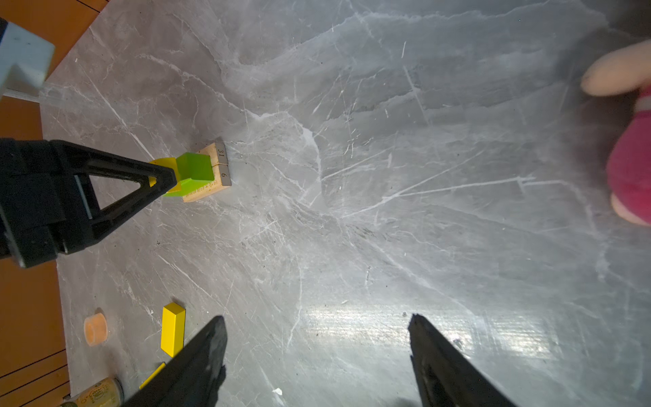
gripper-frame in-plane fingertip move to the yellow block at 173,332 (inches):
7.8 to the left, then 8.3 down
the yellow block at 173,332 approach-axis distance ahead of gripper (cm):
14.3
